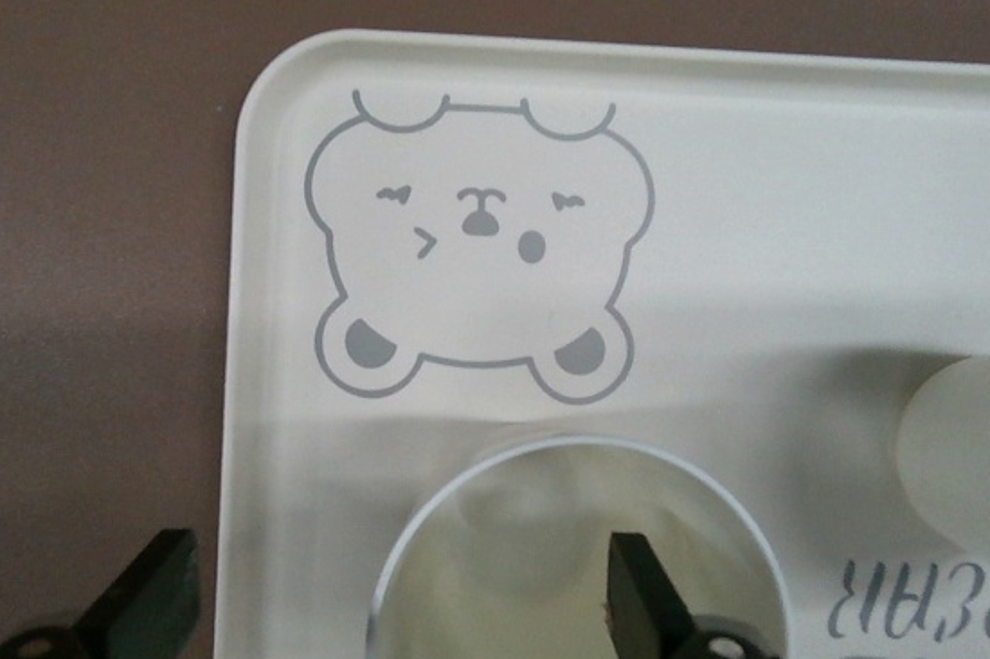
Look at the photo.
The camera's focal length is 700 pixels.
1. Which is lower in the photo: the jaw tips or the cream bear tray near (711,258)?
The jaw tips.
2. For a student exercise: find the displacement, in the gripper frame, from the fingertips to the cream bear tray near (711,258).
Right by 90 millimetres, up by 73 millimetres, forward by 53 millimetres.
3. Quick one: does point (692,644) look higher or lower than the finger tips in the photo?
Lower.
